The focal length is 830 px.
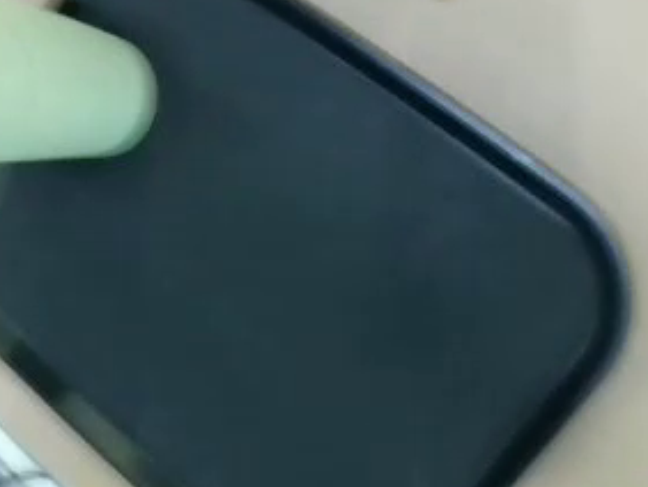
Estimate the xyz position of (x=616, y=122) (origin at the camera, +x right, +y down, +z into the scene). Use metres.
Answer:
(0.131, -0.056, 0.357)

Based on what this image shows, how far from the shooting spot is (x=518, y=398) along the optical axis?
375 millimetres

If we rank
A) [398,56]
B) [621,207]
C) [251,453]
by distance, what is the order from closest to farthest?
[621,207]
[398,56]
[251,453]

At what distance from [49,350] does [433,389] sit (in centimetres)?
22.6

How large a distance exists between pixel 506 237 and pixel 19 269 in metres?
0.28

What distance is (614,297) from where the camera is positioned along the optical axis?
1.154ft

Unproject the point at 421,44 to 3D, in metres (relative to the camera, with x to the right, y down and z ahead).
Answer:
(0.045, -0.094, 0.385)

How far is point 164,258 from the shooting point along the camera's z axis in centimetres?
43.6

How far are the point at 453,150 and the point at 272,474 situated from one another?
0.619 ft

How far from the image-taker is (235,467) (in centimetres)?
42.8

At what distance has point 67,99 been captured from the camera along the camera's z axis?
1.173 feet

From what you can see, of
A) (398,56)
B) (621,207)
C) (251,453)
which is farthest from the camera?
(251,453)

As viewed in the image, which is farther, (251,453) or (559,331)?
(251,453)

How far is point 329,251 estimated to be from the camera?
40.3 cm

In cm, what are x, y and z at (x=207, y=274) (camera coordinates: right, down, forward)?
(-6.0, 1.6, 42.7)

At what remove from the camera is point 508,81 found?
373 mm

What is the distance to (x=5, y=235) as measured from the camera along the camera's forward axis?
0.47 meters

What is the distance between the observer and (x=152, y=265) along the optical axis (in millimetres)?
439

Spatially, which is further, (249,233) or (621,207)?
(249,233)

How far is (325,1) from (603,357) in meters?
0.21

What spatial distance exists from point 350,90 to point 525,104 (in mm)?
83
